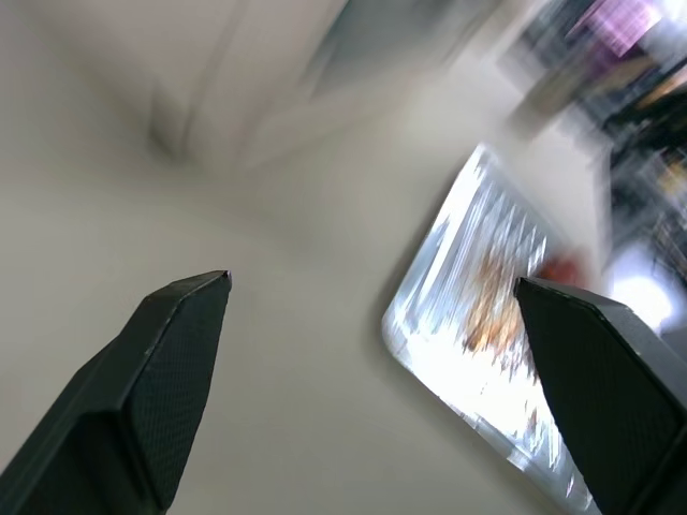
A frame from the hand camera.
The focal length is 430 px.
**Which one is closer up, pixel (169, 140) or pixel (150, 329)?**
Of pixel (169, 140) and pixel (150, 329), the shallower in depth is pixel (150, 329).

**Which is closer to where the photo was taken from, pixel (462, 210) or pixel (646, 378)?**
In the depth comparison of pixel (462, 210) and pixel (646, 378), the closer one is pixel (646, 378).

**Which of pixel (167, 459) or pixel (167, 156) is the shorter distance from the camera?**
Between pixel (167, 156) and pixel (167, 459), the nearer to the camera turns out to be pixel (167, 459).

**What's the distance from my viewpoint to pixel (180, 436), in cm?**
From where the picture was taken, pixel (180, 436) is about 7.1 cm away.

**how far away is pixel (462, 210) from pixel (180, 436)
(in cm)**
Going straight from pixel (180, 436) to pixel (462, 210) covers 25.4 cm.

